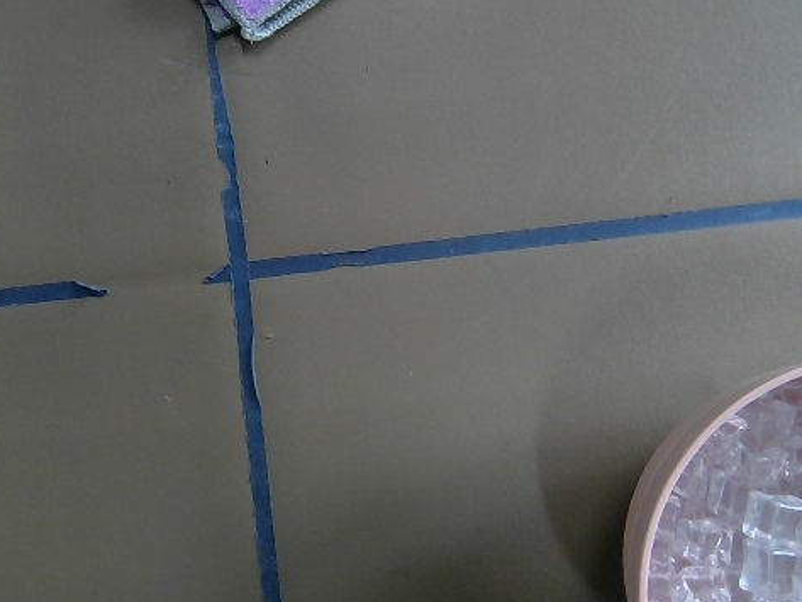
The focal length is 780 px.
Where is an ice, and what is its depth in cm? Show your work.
Pixel: (775, 518)
Opposite edges: (775, 545), (786, 495)
Size in the image = sqrt((786 - 775)**2 + (545 - 495)**2) = 51 px
True size ~ 2.3 cm
Distance from the camera = focal length * true size / size in the image = 780 * 2.3 / 51 = 35.2 cm
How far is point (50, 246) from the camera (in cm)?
43.0
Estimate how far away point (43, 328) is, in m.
0.430
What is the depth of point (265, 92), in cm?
42.6
